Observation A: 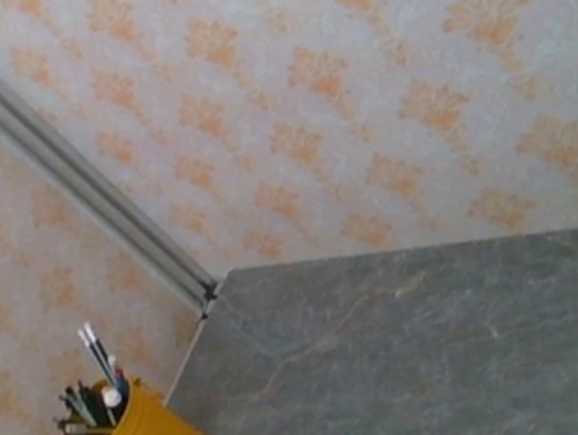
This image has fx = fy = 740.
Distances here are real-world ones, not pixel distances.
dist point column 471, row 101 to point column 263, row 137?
20.1 cm
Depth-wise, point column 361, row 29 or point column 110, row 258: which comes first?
point column 361, row 29
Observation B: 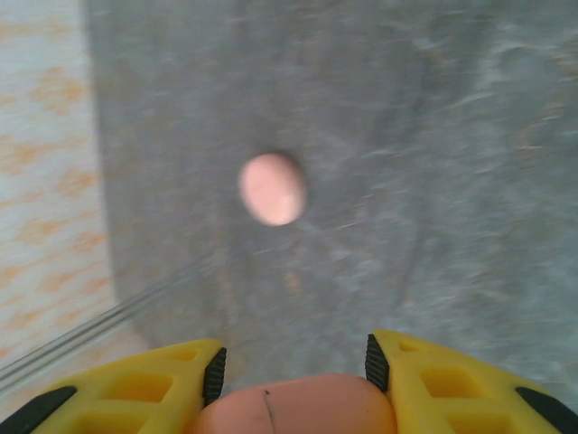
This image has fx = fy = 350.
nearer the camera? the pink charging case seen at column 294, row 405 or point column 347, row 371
the pink charging case seen at column 294, row 405
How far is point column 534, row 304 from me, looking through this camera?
16.3 cm
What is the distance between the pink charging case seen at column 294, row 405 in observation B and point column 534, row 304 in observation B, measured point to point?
15.2 cm
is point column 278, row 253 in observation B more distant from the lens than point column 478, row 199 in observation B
yes
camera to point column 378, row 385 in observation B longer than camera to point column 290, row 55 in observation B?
no
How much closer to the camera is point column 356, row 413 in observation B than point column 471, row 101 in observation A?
52.1 cm
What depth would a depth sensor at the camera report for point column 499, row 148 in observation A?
61.1 cm
